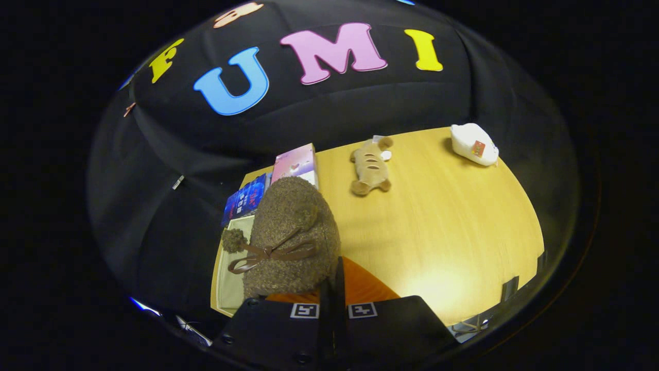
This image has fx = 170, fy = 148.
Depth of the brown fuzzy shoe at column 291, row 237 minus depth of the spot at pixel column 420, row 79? roughly -15.3 inches
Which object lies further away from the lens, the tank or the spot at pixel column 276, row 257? This photo doesn't show any tank.
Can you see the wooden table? yes
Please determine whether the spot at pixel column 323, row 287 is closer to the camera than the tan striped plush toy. yes
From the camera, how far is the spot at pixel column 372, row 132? roughly 28.8 inches
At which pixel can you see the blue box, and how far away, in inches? column 246, row 200, 23.3 inches
